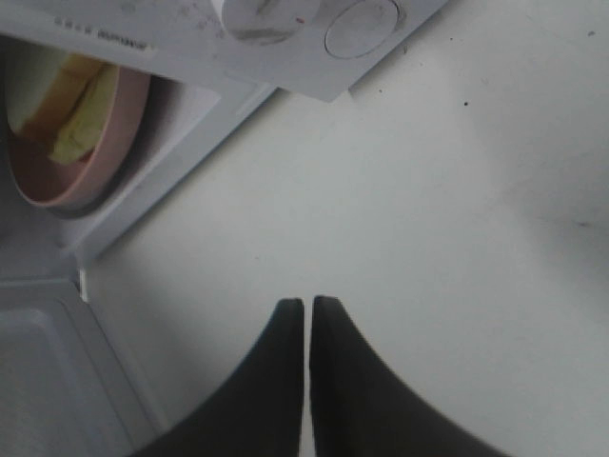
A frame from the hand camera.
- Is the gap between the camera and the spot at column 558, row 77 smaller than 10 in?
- yes
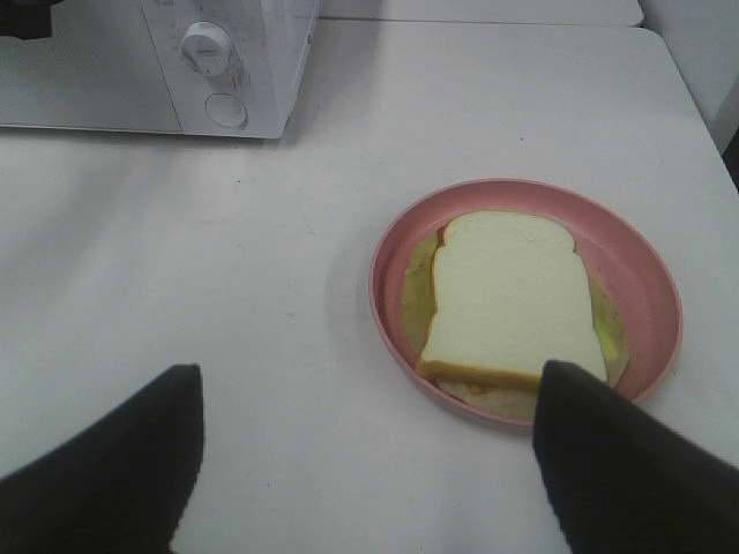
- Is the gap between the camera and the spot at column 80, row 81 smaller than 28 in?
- yes
